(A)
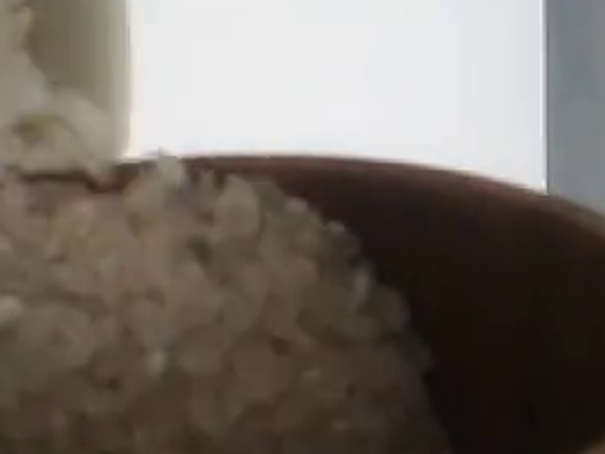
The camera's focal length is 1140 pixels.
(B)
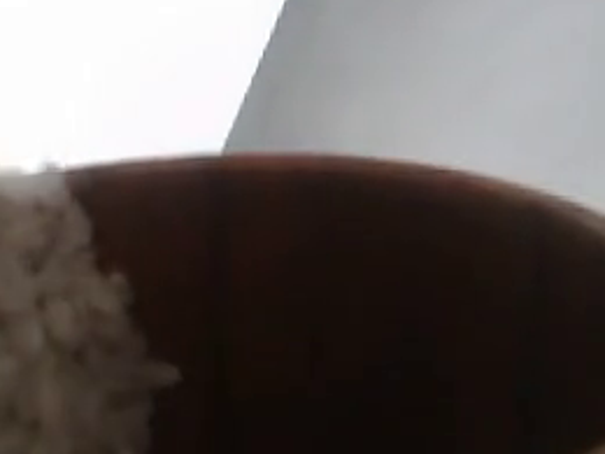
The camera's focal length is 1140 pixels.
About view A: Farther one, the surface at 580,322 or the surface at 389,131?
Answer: The surface at 389,131
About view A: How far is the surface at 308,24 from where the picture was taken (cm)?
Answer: 26.2 centimetres
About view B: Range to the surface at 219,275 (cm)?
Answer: 12.9 centimetres
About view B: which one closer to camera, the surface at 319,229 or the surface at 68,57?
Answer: The surface at 319,229
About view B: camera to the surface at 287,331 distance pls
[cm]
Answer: 13.1 centimetres
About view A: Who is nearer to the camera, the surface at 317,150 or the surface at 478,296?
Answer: The surface at 478,296
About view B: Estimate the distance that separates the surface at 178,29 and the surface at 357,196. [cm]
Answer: 18.0 centimetres
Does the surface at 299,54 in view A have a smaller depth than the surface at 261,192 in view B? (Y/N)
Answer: N
